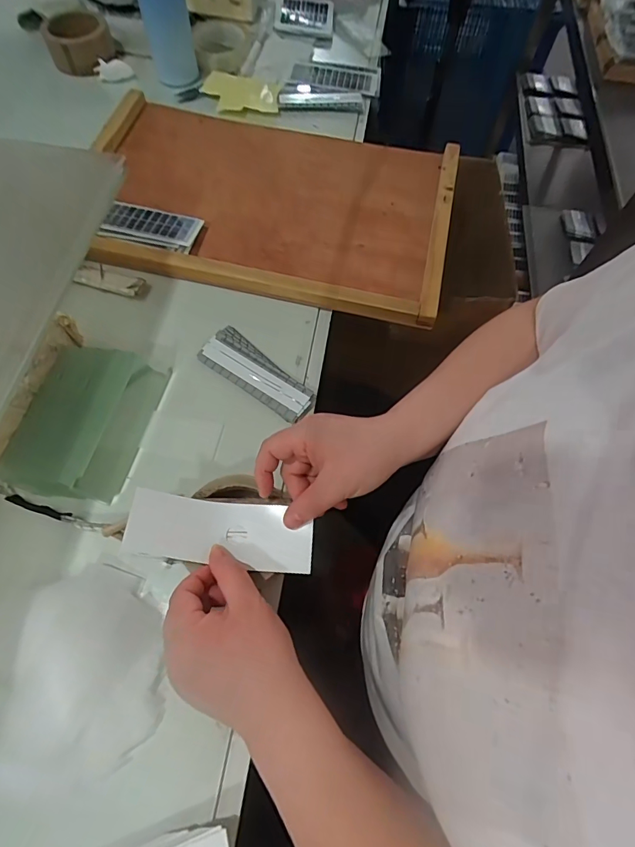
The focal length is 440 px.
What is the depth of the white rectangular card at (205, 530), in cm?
35.4
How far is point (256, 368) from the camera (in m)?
0.460
